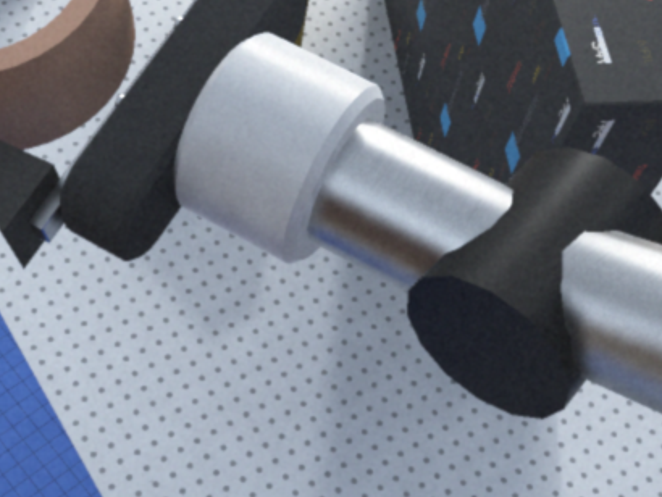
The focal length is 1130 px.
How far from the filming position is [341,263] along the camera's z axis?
0.609 m

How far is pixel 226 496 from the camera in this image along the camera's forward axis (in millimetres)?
535

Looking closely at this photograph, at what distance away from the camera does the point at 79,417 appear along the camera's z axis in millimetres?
545

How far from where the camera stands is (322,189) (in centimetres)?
34.1

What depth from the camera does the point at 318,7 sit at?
0.701 meters

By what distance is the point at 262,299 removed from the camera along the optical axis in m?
0.591

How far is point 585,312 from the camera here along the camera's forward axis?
1.011 feet

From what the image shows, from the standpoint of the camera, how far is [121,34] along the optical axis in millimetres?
390

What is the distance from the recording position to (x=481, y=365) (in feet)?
1.115
